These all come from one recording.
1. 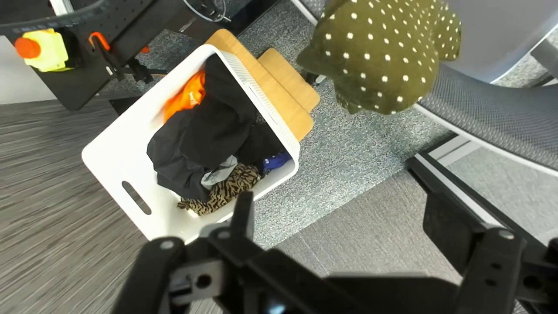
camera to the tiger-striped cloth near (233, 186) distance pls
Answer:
29.3 in
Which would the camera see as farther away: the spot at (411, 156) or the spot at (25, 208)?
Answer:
the spot at (411, 156)
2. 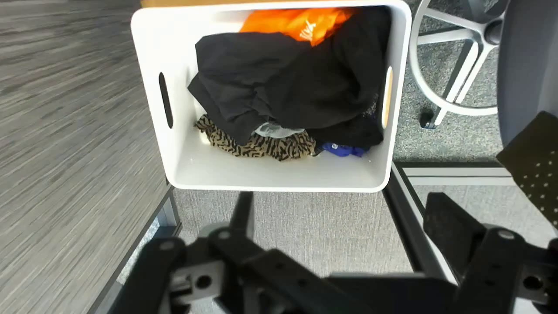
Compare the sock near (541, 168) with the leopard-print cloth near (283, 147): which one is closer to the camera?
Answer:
the sock
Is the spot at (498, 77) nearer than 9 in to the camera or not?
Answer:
no
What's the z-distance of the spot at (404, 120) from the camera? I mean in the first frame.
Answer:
54.9 in
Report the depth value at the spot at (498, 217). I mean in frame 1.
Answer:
30.0 in
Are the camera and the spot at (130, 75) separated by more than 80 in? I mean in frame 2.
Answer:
no
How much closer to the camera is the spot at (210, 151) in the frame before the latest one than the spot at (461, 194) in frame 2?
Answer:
35.2 in
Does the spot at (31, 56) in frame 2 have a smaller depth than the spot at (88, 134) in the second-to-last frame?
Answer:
yes
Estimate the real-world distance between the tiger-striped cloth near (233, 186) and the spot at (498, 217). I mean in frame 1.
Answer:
24.9 in
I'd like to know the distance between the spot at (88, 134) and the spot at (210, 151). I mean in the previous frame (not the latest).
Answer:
25.6 in
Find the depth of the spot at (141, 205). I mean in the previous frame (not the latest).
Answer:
29.7 in
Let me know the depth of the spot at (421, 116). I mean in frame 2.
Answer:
54.3 in
